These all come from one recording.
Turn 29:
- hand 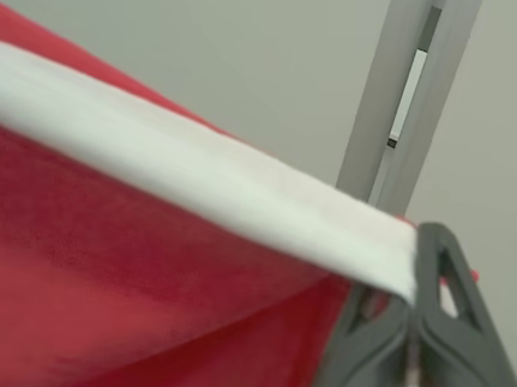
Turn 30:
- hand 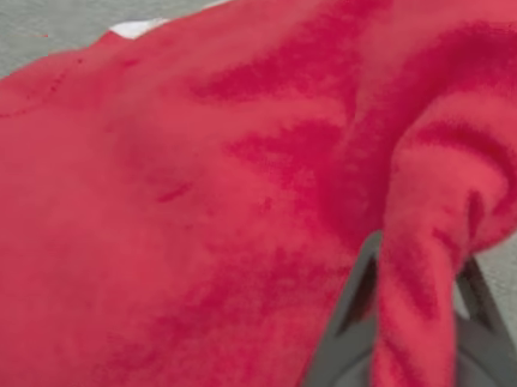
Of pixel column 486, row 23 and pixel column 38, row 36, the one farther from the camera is pixel column 38, row 36.
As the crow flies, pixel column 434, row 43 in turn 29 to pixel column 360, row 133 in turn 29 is 0.116 meters.
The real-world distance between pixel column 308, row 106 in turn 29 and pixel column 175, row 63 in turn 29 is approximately 0.156 meters.
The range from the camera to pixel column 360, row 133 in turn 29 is 0.587 meters.
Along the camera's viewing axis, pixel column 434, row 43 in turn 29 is 0.527 meters out.
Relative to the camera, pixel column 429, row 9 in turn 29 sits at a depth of 0.527 meters.
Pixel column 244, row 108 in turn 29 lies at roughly 0.642 meters from the camera.
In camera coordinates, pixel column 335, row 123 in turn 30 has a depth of 0.113 meters.
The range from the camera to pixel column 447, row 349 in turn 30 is 0.072 meters.
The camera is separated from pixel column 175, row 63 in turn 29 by 0.667 meters.
